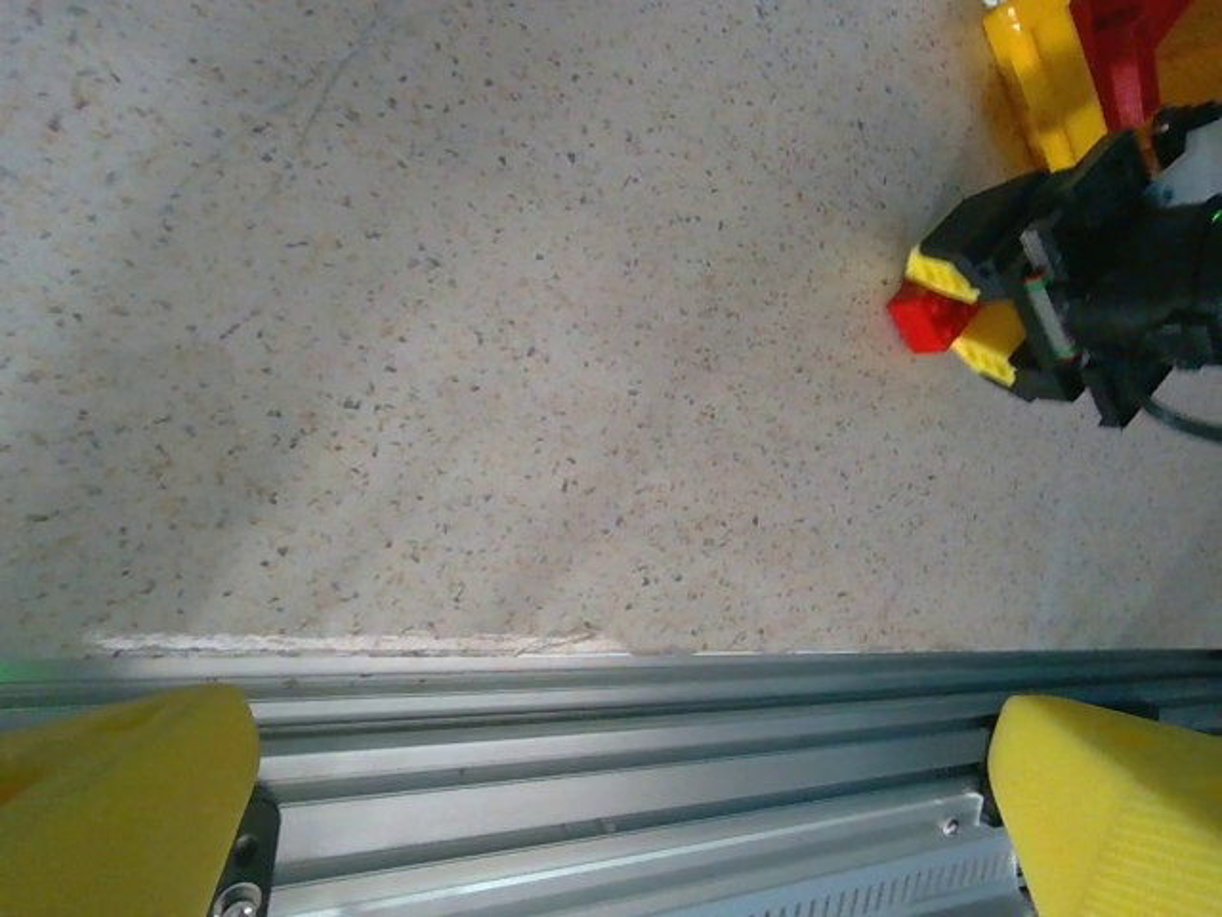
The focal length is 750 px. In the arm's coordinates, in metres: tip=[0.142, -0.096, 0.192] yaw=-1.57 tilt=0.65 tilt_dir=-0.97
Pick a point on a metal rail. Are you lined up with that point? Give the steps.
Metal rail: at (613, 719)
Spot straight below the gripper: (335, 503)
Error right in the picture ~ 0.109 m
Error up in the picture ~ -0.105 m
Picture right, in the arm's axes = (cos(yaw), sin(yaw)) = (cos(-1.57), sin(-1.57)) = (0.001, -1.000)
Picture up, in the arm's axes = (-sin(yaw), cos(yaw)) = (1.000, 0.001)
Move = error right * picture right + error up * picture up = 0.109 * (0.001, -1.000) + (-0.105) * (1.000, 0.001) = (-0.105, -0.109) m
New position = tip + move = (0.142, -0.096) + (-0.105, -0.109) = (0.037, -0.205) m
Length of the move = sqrt((-0.105)**2 + (-0.109)**2) = 0.151 m
Lined up (within 0.02 m)? 0.151 >= 0.02, so no
